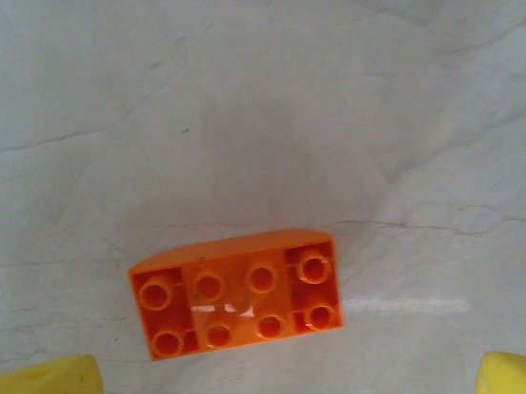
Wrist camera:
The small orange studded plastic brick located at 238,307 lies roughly 0.03 metres from the fingertips.
